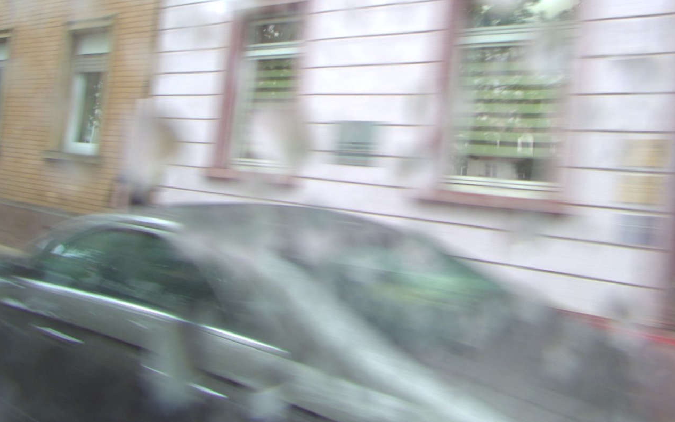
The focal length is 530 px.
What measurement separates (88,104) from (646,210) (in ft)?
26.8

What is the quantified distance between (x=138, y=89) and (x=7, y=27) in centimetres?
403

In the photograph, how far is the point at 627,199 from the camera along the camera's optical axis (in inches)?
151

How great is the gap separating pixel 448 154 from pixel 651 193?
1.75m

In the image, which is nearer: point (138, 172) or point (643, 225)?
point (643, 225)

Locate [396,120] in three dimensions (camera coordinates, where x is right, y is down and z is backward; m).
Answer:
(0.57, -0.83, -4.98)

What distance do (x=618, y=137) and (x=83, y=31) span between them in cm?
771

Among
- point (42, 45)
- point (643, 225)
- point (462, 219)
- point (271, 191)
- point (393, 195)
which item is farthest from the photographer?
point (42, 45)

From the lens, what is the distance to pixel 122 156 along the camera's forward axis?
7422 mm

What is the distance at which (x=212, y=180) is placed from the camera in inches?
250

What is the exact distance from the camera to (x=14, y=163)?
9093mm

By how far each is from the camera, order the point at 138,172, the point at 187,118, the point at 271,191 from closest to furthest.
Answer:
the point at 271,191 → the point at 138,172 → the point at 187,118

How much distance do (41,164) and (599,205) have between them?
8.12 meters

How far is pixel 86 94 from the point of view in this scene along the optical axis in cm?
869

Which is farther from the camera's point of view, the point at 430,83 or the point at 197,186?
the point at 197,186

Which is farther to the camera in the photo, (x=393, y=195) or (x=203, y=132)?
(x=203, y=132)

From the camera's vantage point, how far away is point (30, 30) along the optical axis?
913cm

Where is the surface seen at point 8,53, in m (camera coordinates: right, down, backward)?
(-5.59, -2.59, -9.44)

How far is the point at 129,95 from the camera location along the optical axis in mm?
7426

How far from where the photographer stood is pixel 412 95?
16.1 ft

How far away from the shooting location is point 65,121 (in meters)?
8.48

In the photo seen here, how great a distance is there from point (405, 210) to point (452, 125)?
0.88 meters

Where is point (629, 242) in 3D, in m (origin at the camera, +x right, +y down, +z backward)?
(2.16, 0.23, -3.73)
